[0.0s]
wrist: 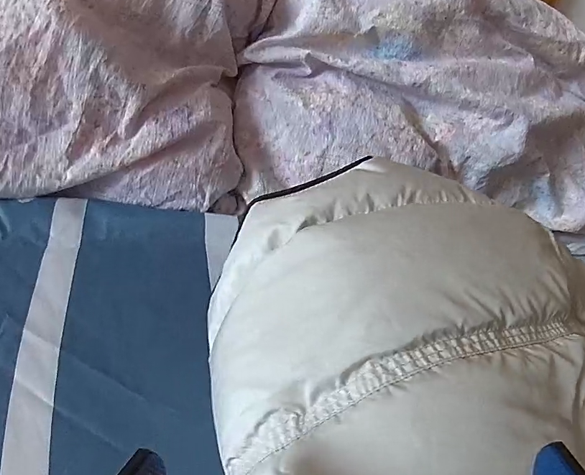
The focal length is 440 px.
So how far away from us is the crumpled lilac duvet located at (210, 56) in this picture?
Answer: 38.9cm
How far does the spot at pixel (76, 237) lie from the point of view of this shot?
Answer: 32.9cm
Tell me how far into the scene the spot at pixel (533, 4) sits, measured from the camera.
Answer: 39.0cm
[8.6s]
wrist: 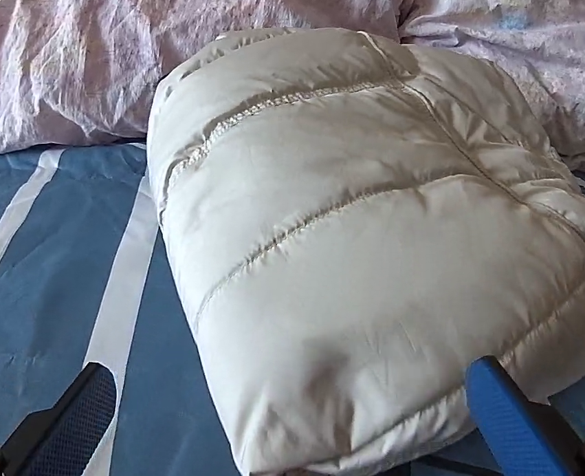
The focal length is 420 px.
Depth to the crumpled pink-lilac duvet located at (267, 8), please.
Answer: 38.0cm
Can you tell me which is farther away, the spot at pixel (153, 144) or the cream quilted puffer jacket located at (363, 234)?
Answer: The spot at pixel (153, 144)
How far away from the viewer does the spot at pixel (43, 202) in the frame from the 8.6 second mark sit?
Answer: 35.0cm
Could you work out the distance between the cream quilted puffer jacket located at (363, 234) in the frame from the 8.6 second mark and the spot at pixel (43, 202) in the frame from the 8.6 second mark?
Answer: 31.6cm
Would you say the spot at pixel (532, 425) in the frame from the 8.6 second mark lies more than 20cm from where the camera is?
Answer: No
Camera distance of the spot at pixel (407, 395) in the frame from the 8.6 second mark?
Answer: 15.2cm
